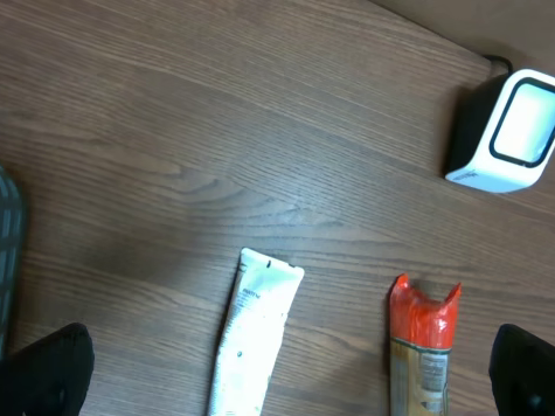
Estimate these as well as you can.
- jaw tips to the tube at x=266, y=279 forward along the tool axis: 251 millimeters
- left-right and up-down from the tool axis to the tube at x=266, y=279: 20 millimeters to the left and 163 millimeters down
